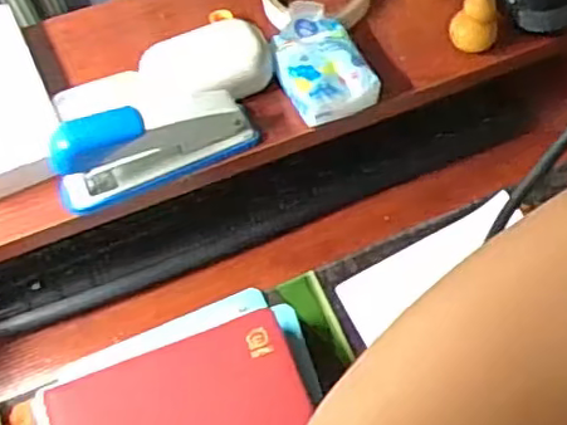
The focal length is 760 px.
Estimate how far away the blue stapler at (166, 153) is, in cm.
48.8
